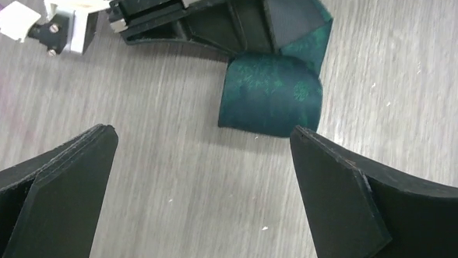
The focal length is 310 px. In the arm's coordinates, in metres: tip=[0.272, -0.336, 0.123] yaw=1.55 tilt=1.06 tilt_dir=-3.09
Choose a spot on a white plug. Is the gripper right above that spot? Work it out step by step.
White plug: at (18, 20)
Spot straight below the gripper: (220, 140)
Offset right in the picture ≈ -0.121 m
Offset up in the picture ≈ 0.072 m
Picture right, in the arm's axes = (cos(yaw), sin(yaw)) = (cos(1.55), sin(1.55)) = (0.021, 1.000)
Picture up, in the arm's axes = (-sin(yaw), cos(yaw)) = (-1.000, 0.021)
Move = offset right × picture right + offset up × picture up = -0.121 × (0.021, 1.000) + 0.072 × (-1.000, 0.021) = (-0.075, -0.119) m
New position = tip + move = (0.272, -0.336) + (-0.075, -0.119) = (0.197, -0.455) m
Distance to move = √((-0.075)² + (-0.119)²) = 0.141 m
Lined up (within 0.02 m)? 0.141 ≥ 0.02, so no
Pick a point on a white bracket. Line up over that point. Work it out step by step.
White bracket: at (76, 8)
Spot straight below the gripper: (220, 140)
Offset right in the picture ≈ -0.086 m
Offset up in the picture ≈ 0.081 m
Picture right, in the arm's axes = (cos(yaw), sin(yaw)) = (cos(1.55), sin(1.55)) = (0.021, 1.000)
Picture up, in the arm's axes = (-sin(yaw), cos(yaw)) = (-1.000, 0.021)
Move = offset right × picture right + offset up × picture up = -0.086 × (0.021, 1.000) + 0.081 × (-1.000, 0.021) = (-0.083, -0.084) m
New position = tip + move = (0.272, -0.336) + (-0.083, -0.084) = (0.189, -0.420) m
Distance to move = √((-0.083)² + (-0.084)²) = 0.118 m
Lined up to begin with (within 0.02 m)? 0.118 ≥ 0.02, so no
